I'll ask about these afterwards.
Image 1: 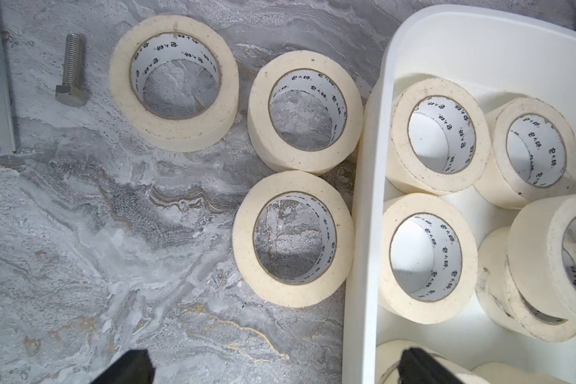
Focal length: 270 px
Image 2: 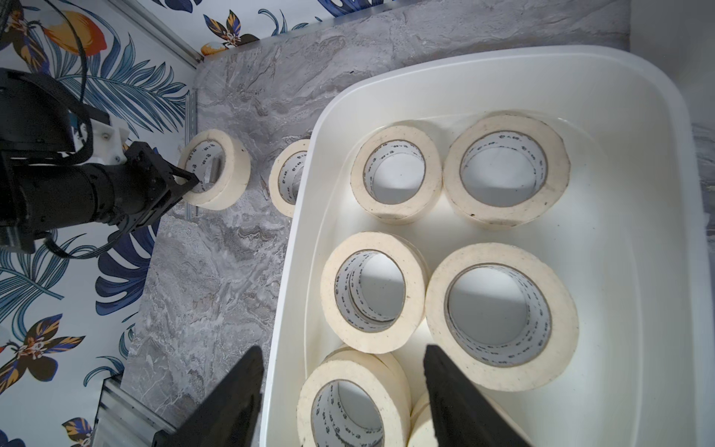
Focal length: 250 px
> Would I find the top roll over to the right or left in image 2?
right
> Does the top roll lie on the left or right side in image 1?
left
